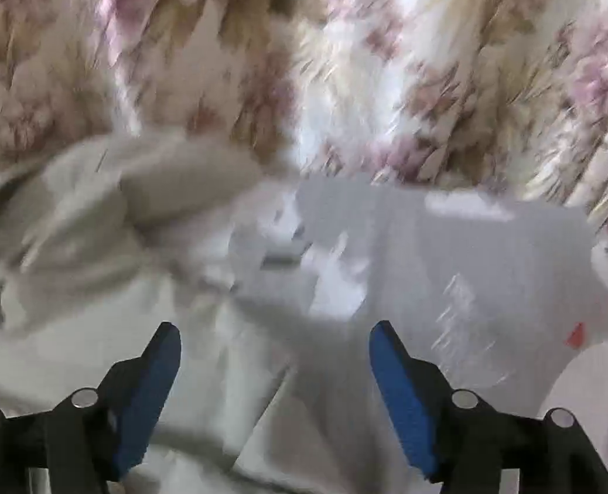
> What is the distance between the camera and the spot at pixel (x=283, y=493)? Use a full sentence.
The spot at pixel (x=283, y=493) lies at roughly 112 millimetres from the camera.
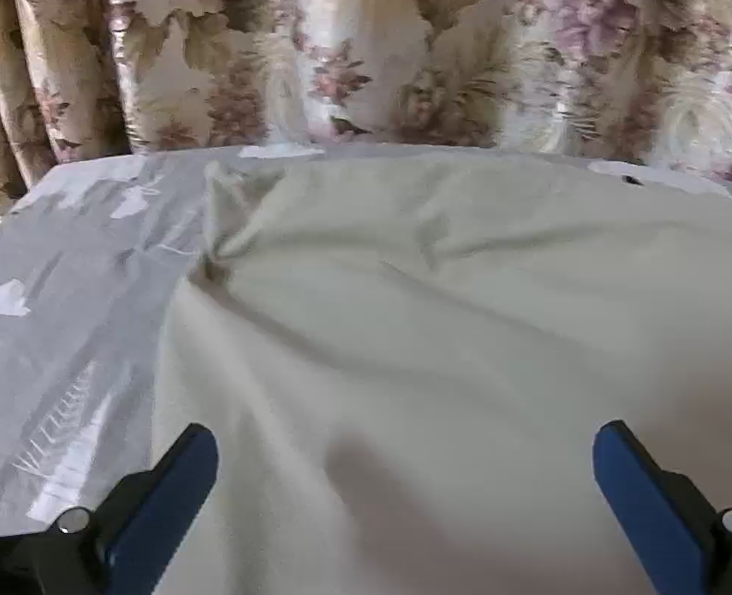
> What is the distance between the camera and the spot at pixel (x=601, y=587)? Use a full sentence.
The spot at pixel (x=601, y=587) lies at roughly 126 millimetres from the camera.
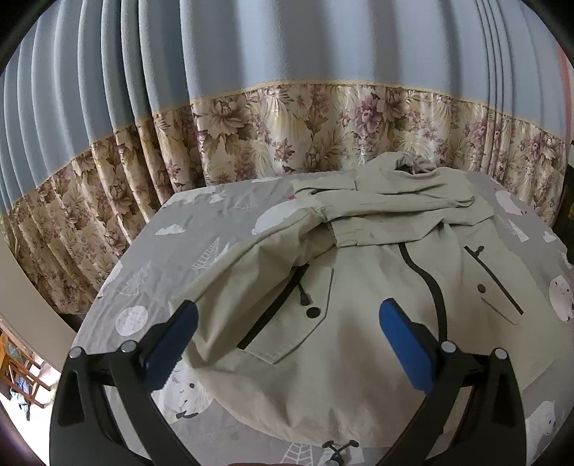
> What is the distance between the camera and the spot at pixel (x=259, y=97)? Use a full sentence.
The spot at pixel (x=259, y=97) lies at roughly 496 millimetres from the camera.
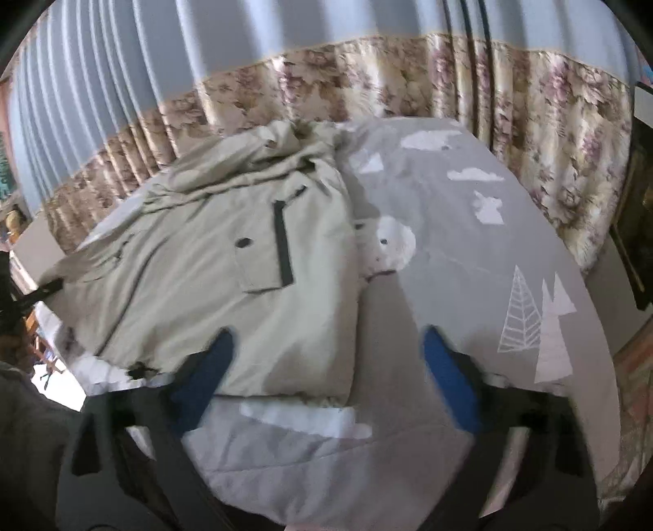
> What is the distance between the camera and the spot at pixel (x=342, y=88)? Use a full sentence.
The spot at pixel (x=342, y=88) lies at roughly 647 millimetres from the camera.
